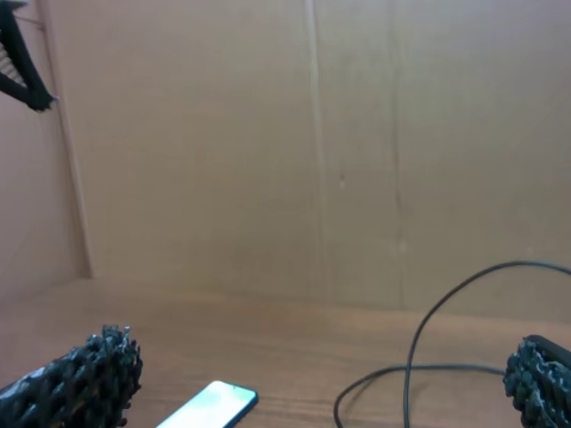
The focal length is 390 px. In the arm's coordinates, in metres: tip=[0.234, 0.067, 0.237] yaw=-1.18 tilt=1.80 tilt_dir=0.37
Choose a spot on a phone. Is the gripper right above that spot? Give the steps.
Phone: at (218, 408)
Spot straight below the gripper: below the image
Gap right in the image ≈ -0.157 m
Gap up in the image ≈ 0.302 m
Image right, in the arm's axes = (cos(yaw), sin(yaw)) = (cos(-1.18), sin(-1.18)) = (0.381, -0.925)
Image up, in the arm's axes = (-sin(yaw), cos(yaw)) = (0.925, 0.381)
Move = gap right · image right + gap up · image up = -0.157 · (0.381, -0.925) + 0.302 · (0.925, 0.381) = (0.220, 0.260) m
Goal = tip + move = (0.234, 0.067) + (0.220, 0.260) = (0.454, 0.327) m
Distance to move = √(0.220² + 0.260²) = 0.341 m
Lined up (within 0.02 m)? 0.341 ≥ 0.02, so no
